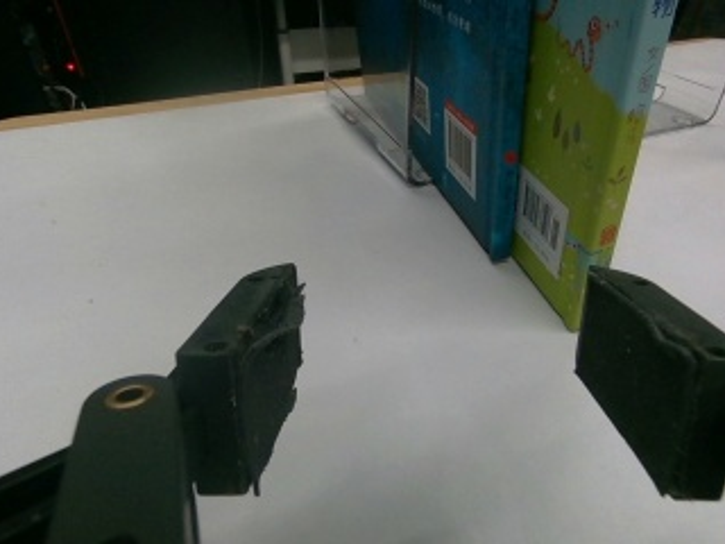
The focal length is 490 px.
Could you estimate how far the spot at (610, 445) is from the camera? -> 16.4 cm
Could you estimate how far the spot at (130, 454) is from the camera? -> 5.9 cm
Could you estimate how far the spot at (329, 502) is from the camera? -> 15.6 cm
Could you estimate how far the spot at (268, 520) is from the camera? -> 14.8 cm
